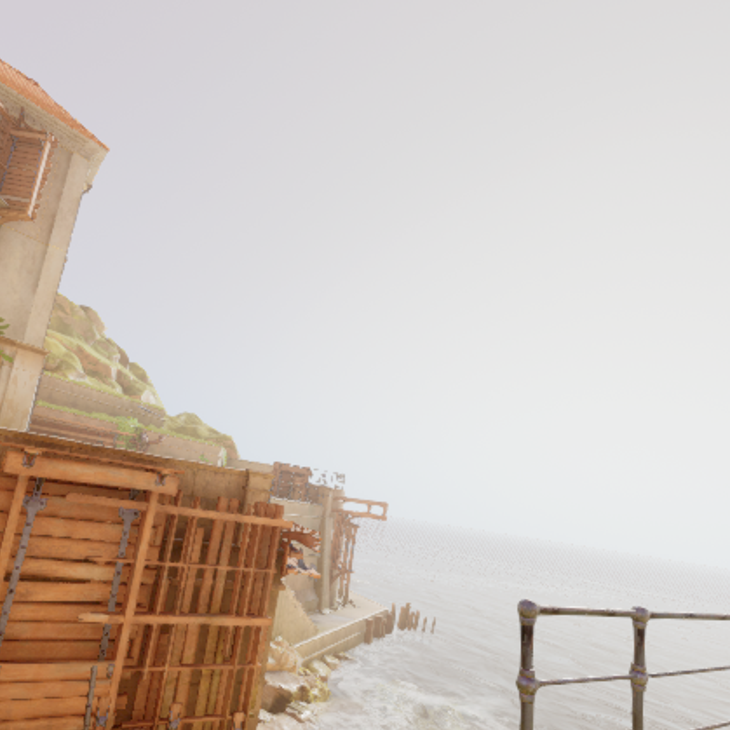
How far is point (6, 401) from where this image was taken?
18733 millimetres

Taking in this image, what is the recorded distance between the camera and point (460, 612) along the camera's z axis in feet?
178

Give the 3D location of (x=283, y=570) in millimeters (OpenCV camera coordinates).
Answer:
(-1662, 4131, 10784)

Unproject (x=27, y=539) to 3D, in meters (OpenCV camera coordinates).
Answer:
(-5.34, 2.77, 8.35)

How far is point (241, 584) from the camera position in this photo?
1039 centimetres

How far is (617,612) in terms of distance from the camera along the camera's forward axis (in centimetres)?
324

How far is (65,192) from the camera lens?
21.0 m

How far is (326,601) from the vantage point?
31.3 m

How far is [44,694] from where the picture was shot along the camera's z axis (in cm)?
798

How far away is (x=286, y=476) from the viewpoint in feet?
106

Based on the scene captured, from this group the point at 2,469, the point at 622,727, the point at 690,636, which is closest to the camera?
the point at 2,469

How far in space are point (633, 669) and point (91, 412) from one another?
28.9 m

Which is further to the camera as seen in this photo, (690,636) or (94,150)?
(690,636)

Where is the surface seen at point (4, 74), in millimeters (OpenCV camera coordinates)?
(-13093, -10415, 20193)

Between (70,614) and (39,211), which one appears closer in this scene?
(70,614)

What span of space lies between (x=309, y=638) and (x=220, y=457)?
40.8 ft

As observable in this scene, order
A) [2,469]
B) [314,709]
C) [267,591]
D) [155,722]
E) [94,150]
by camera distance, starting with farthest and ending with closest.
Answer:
1. [94,150]
2. [314,709]
3. [267,591]
4. [155,722]
5. [2,469]

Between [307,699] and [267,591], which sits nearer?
[267,591]

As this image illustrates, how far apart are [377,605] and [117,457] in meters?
30.7

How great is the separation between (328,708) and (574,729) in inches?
501

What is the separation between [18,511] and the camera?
8.13m

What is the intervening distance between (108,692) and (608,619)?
71.9m

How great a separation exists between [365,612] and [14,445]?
95.3 feet
